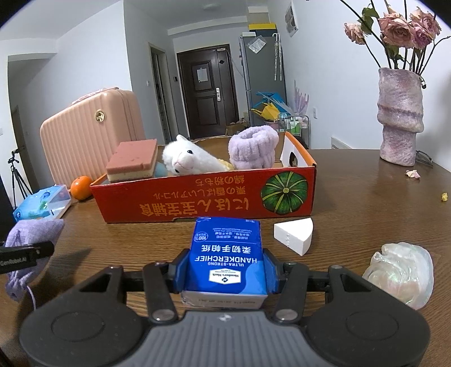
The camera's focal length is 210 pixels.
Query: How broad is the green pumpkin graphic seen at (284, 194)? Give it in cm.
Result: 6.1 cm
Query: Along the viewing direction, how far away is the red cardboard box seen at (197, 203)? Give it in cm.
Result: 26.8 cm
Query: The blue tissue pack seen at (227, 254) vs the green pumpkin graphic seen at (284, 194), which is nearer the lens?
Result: the blue tissue pack
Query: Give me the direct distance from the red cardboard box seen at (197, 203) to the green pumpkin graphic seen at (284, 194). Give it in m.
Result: 0.109 m
